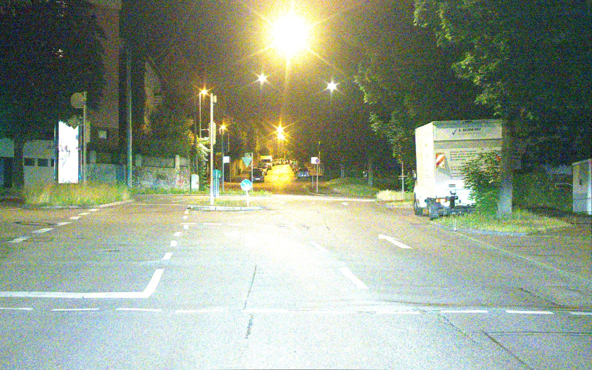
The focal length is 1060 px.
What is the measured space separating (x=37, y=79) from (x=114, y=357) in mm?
41065

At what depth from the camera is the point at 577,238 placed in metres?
23.5

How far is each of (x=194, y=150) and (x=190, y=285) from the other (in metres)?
62.4

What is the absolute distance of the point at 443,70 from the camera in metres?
42.7

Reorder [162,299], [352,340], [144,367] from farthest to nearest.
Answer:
[162,299]
[352,340]
[144,367]

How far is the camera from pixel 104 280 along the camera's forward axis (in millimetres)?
14676

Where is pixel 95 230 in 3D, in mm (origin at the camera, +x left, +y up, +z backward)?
(4730, -1166, -25131)

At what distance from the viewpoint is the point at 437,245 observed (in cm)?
2242

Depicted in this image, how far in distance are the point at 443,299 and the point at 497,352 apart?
3.75m

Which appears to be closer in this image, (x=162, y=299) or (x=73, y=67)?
(x=162, y=299)

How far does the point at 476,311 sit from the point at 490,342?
195 cm

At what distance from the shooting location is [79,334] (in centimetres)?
994

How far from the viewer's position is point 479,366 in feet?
27.6

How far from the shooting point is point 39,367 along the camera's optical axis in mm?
8173

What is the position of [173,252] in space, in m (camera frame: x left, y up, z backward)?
(2.18, -1.28, -19.12)

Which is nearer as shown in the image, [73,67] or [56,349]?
[56,349]

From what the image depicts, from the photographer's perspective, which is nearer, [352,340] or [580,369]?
[580,369]

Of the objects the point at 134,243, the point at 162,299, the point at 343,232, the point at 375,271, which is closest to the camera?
the point at 162,299

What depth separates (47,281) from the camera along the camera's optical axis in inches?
563

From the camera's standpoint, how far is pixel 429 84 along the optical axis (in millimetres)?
42390

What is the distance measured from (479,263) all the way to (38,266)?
7362mm

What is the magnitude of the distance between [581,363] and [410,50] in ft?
116

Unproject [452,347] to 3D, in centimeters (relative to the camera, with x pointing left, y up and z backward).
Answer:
(-139, -145, -928)
